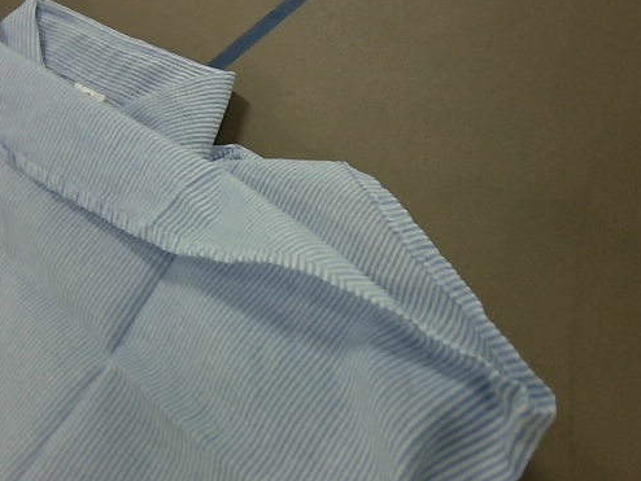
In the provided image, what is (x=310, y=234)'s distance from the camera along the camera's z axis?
230 millimetres

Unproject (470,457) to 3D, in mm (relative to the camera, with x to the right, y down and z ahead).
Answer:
(41, 60, 165)

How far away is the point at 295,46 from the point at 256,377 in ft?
0.544

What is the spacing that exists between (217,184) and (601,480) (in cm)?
17.9

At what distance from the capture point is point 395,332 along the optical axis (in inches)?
7.50

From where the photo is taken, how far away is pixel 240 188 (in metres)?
0.247

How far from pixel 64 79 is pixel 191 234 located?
140 millimetres

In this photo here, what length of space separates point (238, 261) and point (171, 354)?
4.9cm

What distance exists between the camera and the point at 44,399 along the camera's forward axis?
0.263 metres

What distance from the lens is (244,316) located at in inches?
9.15

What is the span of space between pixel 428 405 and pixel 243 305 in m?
0.091

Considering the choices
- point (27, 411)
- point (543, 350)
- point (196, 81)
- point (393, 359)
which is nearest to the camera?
point (393, 359)

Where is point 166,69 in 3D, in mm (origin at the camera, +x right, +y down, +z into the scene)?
(-76, -85, 298)

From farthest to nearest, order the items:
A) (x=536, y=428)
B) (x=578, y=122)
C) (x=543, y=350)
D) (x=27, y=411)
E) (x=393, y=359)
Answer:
(x=27, y=411)
(x=578, y=122)
(x=543, y=350)
(x=393, y=359)
(x=536, y=428)

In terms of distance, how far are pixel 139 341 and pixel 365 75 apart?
6.14 inches

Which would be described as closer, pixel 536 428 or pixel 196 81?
pixel 536 428

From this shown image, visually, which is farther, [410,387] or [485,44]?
[485,44]

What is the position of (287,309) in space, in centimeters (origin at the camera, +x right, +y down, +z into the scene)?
(-1.2, 2.5, 22.2)

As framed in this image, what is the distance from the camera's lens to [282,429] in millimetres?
212

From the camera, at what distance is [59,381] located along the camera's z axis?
0.862ft

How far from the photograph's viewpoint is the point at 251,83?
0.298 meters

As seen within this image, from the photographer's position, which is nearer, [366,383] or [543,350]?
[366,383]

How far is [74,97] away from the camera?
0.283m
